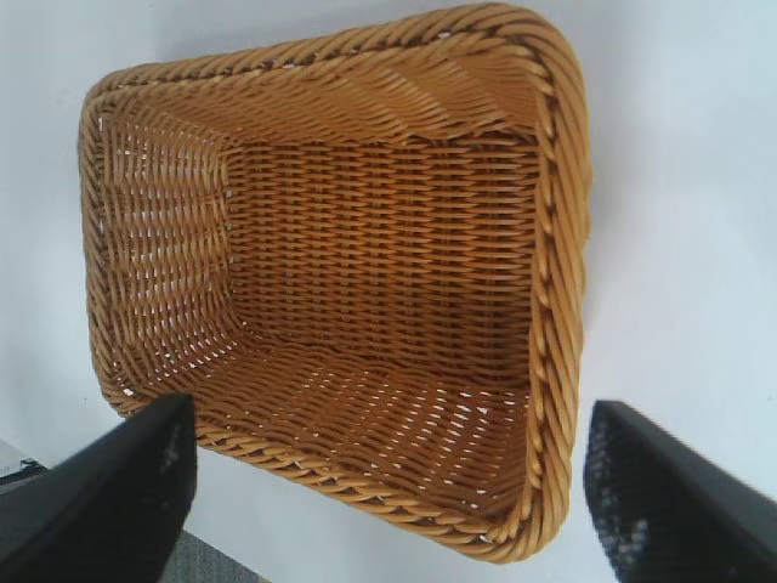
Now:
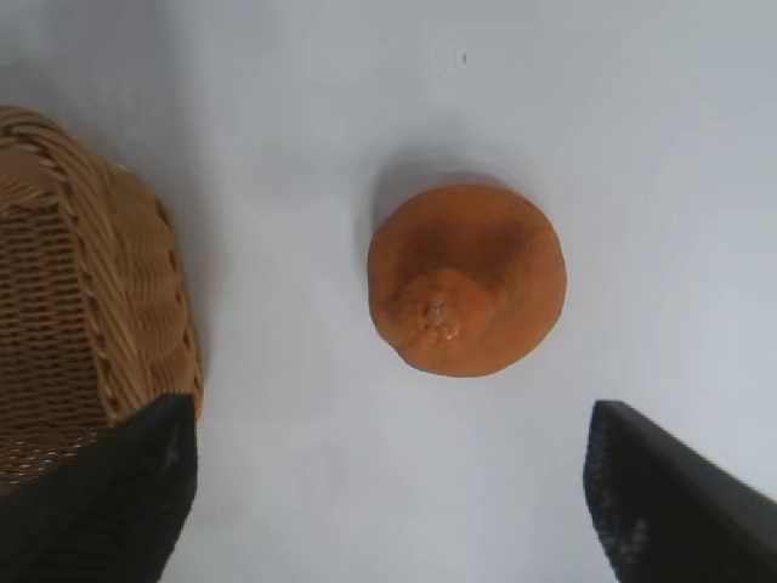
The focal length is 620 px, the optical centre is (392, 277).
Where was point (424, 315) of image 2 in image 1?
out of view
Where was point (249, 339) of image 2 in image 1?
[644, 322]
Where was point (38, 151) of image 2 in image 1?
[527, 54]
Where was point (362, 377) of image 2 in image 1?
out of view
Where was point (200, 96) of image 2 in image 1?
[654, 25]
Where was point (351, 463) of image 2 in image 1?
out of view
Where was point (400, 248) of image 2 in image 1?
out of view
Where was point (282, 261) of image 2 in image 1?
[715, 236]
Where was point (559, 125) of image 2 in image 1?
out of view
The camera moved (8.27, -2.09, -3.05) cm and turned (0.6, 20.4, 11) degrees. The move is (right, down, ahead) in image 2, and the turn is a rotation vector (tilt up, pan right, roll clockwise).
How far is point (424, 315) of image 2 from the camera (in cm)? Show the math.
Match in image 1: out of view, so can't triangulate
Depth: about 22.4 cm
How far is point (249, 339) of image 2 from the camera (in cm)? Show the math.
Match in image 1: (644, 322)
Lens distortion: small
With the camera's turn undone = (644, 322) rotated by (-0.6, -20.4, -11) degrees = (416, 300)
Shift in x = 416 - 249 = 167 px
Pixels from centre = 416 - 392 = 24 px
Depth = (focal length * move right - pixels from centre * move ahead) / shift = (620 * 8.27 - 24 * (-3.05)) / 167 = (5127.4 - (-73.2)) / 167 = 5200.6 / 167 = 31.1 cm
